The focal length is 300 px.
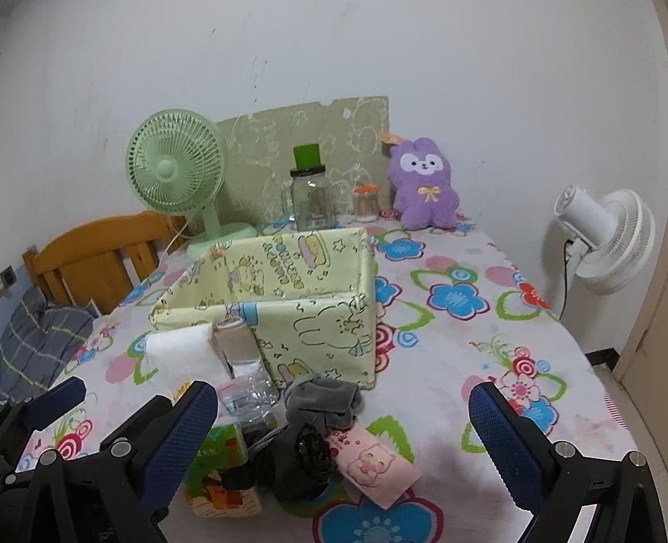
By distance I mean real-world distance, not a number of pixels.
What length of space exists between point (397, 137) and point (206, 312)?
1.912ft

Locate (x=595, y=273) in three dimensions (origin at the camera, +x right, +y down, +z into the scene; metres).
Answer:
(0.606, -0.012, 0.509)

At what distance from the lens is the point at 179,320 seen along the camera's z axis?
0.226 m

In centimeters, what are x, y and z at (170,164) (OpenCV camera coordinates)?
(-29.4, -19.9, 46.6)

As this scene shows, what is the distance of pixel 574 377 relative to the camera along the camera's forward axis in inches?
8.38

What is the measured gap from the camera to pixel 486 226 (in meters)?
0.722

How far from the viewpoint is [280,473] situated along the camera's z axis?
0.155 meters

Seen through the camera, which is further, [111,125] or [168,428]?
[111,125]

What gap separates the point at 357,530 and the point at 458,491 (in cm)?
7.5

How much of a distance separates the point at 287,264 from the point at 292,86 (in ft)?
1.599

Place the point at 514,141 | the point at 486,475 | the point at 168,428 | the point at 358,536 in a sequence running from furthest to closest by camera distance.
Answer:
the point at 514,141 → the point at 486,475 → the point at 358,536 → the point at 168,428

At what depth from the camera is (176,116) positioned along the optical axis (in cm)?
44.3

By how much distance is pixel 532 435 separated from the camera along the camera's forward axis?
0.212ft

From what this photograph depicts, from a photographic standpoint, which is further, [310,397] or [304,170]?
[304,170]

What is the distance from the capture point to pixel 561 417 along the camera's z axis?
0.181 meters

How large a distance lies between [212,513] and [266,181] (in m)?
0.692

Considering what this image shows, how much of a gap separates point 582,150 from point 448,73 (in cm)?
44.6

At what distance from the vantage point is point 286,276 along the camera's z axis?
36.9 centimetres

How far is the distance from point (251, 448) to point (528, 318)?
0.325 m

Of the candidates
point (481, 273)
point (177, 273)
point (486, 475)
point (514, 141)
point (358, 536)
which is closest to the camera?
point (358, 536)

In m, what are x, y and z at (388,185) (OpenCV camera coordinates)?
(0.128, -0.208, 0.699)

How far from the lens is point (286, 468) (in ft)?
0.509

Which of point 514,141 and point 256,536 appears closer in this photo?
point 256,536
